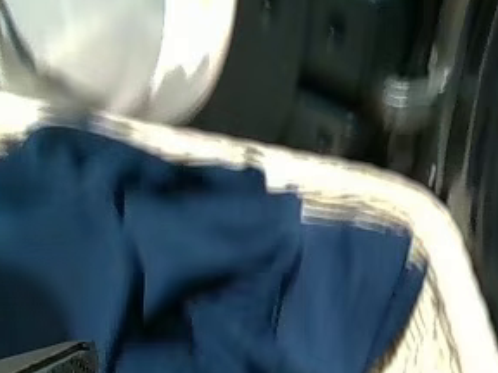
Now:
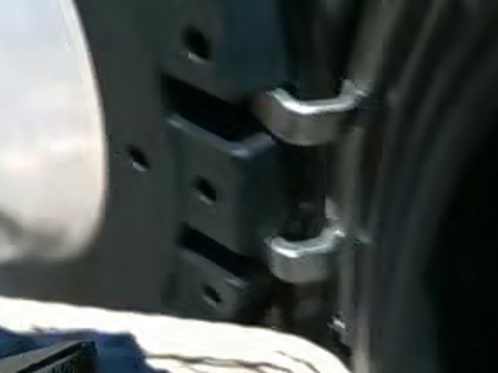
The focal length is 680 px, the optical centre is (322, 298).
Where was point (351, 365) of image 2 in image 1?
[449, 207]
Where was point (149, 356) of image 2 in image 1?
[274, 187]
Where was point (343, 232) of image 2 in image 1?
[446, 83]
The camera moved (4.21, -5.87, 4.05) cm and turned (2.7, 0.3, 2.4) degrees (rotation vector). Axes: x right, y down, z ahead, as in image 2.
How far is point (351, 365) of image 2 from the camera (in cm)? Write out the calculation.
In image 1: (449, 207)
Lens distortion: small
Corrected for the turn = (449, 207) rotated by (-2.7, -0.3, -2.4) degrees = (441, 234)
Shift in y = 234 - 365 = -131 px
Pixels from centre = 234 - 298 = -64 px
Depth = (focal length · move down - pixels from centre · move ahead) / shift = (680 · (-5.87) - (-64) · 4.05) / (-131) = (-3991.6 - (-259.2)) / (-131) = -3732.4 / (-131) = 28.5 cm
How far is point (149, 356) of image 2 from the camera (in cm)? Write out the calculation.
In image 1: (274, 187)
Lens distortion: small
Corrected for the turn = (274, 187) rotated by (-2.7, -0.3, -2.4) degrees = (267, 222)
Shift in y = 222 - 356 = -134 px
Pixels from centre = 222 - 298 = -76 px
Depth = (focal length · move down - pixels from centre · move ahead) / shift = (680 · (-5.87) - (-76) · 4.05) / (-134) = (-3991.6 - (-307.8)) / (-134) = -3683.8 / (-134) = 27.5 cm
